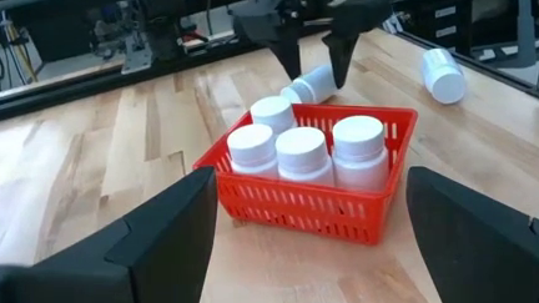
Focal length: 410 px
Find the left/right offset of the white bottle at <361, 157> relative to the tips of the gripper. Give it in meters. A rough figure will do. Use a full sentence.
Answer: The left/right displacement of the white bottle at <361, 157> relative to the tool tip is 0.05 m right.
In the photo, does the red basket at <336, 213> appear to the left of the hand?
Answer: no
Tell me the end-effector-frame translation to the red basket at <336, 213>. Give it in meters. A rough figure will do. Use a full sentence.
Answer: The gripper should go 0.03 m right, 0.10 m down and 0.14 m forward.
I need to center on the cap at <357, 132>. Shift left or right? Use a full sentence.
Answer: In the photo, the cap at <357, 132> is found to the right of the gripper.
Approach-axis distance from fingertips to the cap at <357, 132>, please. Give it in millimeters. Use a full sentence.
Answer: Measured along the approach axis, the fingertips are short of the cap at <357, 132> by 164 mm.
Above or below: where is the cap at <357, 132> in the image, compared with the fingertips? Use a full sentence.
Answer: In the image, the cap at <357, 132> is above the fingertips.
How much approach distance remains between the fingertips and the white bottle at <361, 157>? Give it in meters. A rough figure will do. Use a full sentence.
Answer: Looking down the gripper's axis, the fingertips are behind the white bottle at <361, 157> by 0.16 m.
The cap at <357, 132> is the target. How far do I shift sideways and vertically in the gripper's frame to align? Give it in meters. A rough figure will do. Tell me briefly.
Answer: Move the gripper 0.05 m right and 0.05 m down.
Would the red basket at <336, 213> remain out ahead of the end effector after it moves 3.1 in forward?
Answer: yes
